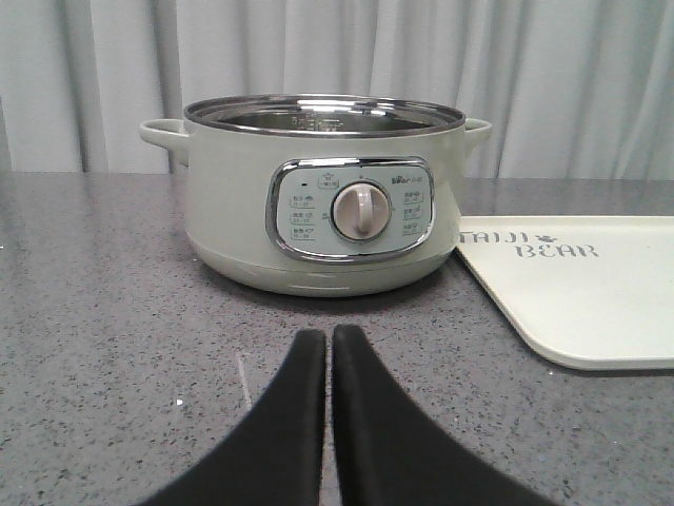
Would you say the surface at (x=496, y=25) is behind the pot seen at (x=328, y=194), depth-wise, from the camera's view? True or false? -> True.
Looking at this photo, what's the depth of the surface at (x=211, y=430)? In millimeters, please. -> 277
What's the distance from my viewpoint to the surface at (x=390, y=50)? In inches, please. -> 28.6
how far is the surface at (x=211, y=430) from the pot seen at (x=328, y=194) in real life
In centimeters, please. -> 16.2
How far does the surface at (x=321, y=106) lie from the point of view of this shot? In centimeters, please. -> 55.8
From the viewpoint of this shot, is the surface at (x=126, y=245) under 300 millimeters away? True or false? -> False.
